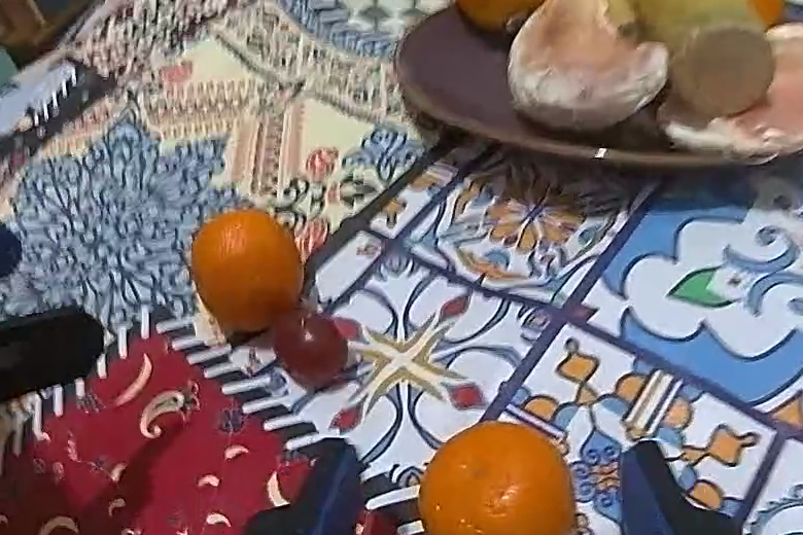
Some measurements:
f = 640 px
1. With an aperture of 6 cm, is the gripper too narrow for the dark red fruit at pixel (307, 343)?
no
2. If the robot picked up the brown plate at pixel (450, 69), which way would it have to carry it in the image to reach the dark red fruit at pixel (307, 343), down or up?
down
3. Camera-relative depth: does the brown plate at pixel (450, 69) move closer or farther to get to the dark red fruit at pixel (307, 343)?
closer
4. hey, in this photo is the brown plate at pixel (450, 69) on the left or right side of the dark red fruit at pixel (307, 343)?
right
